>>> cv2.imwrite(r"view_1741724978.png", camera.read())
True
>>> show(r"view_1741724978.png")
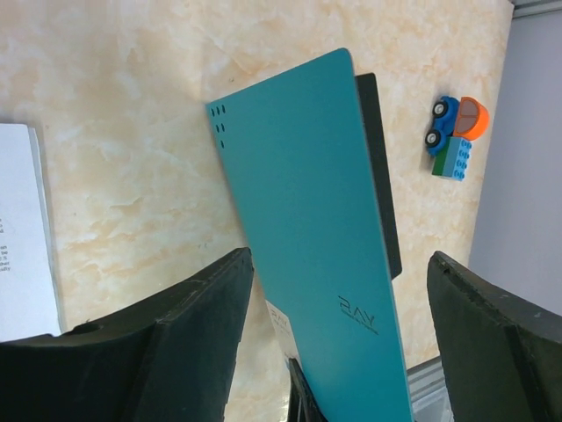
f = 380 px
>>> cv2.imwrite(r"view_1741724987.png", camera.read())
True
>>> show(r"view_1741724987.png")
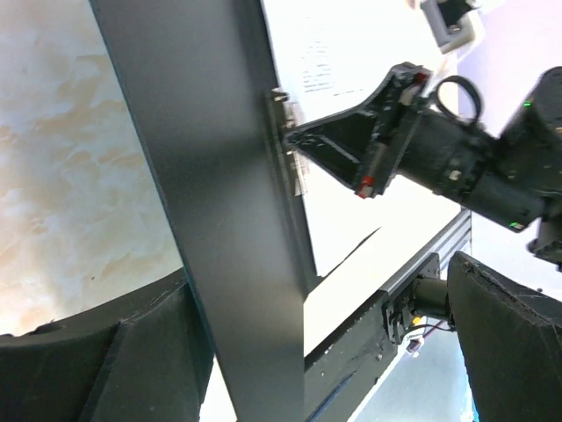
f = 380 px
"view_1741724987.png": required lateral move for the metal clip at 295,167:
Left.
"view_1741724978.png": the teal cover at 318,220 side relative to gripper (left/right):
Left.
